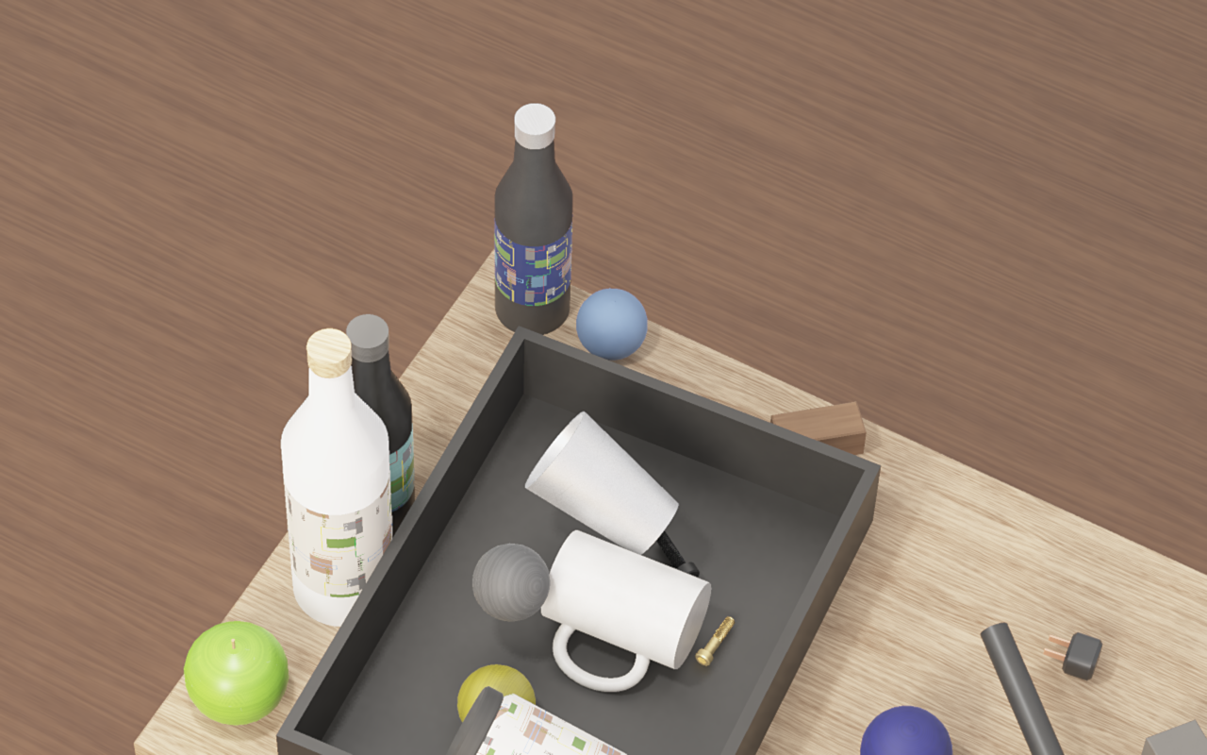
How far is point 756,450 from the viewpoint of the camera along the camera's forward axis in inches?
110.74

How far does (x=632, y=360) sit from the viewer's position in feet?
9.57

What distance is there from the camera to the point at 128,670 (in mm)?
3829

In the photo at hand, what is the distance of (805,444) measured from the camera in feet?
9.13

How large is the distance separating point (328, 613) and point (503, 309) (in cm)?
30.8

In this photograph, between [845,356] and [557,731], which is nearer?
[557,731]

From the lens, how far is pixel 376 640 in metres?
2.75

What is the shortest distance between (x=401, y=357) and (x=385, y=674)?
1353 millimetres

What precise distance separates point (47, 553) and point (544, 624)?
4.145 ft

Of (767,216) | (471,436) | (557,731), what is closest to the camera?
(557,731)

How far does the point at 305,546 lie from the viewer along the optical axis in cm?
269.4

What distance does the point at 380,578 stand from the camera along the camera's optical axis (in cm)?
270.4

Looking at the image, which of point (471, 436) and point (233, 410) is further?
point (233, 410)

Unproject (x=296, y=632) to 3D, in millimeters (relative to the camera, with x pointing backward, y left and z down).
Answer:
(-2763, 229, 190)

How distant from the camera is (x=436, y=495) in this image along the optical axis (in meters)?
2.76

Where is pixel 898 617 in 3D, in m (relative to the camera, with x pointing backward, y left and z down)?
(-2.783, -0.221, 0.180)

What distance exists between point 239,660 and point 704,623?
0.35m
